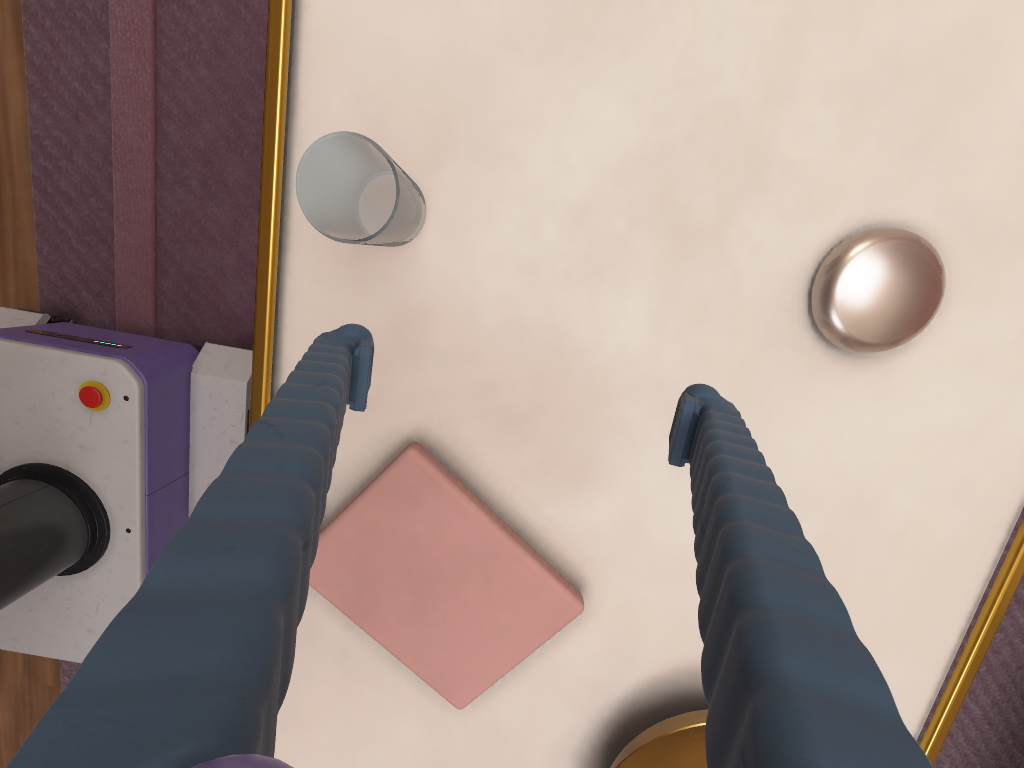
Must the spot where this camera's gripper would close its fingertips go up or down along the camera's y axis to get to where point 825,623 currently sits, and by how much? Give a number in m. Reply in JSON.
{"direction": "down", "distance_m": 0.042}

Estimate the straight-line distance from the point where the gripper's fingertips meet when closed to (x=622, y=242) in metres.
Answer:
0.222

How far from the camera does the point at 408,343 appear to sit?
0.476m

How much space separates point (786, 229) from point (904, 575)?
0.398 meters

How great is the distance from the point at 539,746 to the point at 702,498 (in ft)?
1.882

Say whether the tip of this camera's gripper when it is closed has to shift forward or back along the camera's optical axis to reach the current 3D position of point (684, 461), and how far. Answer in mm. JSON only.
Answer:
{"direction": "back", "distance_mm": 38}

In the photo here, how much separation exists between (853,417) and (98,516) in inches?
41.56

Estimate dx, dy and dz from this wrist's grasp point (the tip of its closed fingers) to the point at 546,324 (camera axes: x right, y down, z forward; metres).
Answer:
(0.027, -0.062, 0.164)

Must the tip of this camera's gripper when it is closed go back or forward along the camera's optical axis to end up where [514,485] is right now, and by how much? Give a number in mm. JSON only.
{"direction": "forward", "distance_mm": 203}

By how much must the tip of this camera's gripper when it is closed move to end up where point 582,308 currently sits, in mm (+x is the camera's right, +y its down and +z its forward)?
(62, -78, 159)

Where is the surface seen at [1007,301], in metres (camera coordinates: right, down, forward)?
(0.468, -0.078, 0.446)

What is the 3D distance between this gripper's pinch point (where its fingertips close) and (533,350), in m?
0.175

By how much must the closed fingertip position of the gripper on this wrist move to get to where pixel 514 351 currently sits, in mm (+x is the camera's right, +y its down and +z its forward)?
(-5, -36, 171)

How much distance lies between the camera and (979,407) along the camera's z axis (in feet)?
1.539

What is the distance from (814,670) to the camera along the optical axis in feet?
0.253

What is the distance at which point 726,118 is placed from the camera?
0.420 m

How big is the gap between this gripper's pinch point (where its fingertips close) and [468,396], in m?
0.191

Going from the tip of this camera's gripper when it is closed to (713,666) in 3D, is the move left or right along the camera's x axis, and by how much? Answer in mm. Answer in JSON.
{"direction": "right", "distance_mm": 37}

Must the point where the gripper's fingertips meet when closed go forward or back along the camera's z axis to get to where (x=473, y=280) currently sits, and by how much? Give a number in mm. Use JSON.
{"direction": "forward", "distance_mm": 157}

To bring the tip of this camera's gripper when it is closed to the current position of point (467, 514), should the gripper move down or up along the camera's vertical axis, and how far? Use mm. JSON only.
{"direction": "down", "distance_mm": 130}
